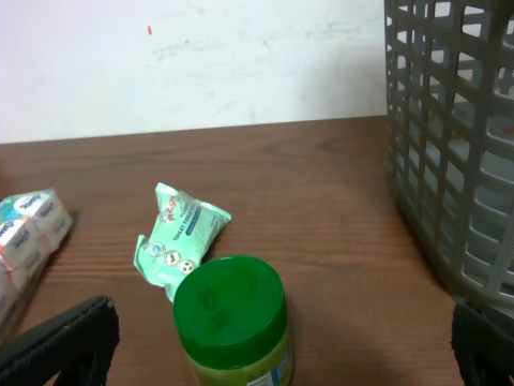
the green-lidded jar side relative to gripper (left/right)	left
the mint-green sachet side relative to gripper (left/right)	left
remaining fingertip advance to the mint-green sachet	0.221 metres
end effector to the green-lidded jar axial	0.084 metres
